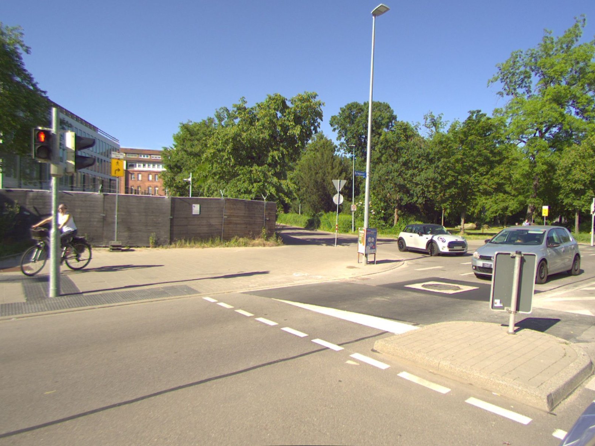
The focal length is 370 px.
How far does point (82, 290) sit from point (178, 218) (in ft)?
28.2

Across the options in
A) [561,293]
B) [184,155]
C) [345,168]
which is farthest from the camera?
[345,168]

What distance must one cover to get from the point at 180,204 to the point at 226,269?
21.1 feet

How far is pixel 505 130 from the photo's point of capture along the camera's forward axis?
124ft

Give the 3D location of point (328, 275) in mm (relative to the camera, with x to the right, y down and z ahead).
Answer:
(897, 1436, 10439)

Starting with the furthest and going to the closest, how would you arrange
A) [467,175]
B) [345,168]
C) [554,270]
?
[345,168]
[467,175]
[554,270]

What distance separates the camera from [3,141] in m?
36.1

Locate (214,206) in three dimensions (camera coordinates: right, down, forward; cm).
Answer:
(-377, -74, 1688)

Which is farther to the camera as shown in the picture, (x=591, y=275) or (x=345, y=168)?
(x=345, y=168)

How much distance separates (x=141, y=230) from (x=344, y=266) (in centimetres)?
874

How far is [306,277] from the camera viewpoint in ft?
33.1

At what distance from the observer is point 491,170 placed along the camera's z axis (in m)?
32.6

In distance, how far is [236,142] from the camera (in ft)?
67.8

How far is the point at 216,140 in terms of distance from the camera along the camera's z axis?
1939cm

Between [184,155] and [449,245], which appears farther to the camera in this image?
[184,155]

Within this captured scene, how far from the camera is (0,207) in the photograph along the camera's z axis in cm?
1365

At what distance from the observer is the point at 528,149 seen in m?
38.9

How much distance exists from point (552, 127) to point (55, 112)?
49351mm

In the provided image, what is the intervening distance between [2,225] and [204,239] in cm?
706

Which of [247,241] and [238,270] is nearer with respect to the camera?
[238,270]

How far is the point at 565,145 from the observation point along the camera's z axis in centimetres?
3612

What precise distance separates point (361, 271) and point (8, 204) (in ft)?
42.2

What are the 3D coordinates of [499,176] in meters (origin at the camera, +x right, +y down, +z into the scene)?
(18.08, -3.96, 32.34)
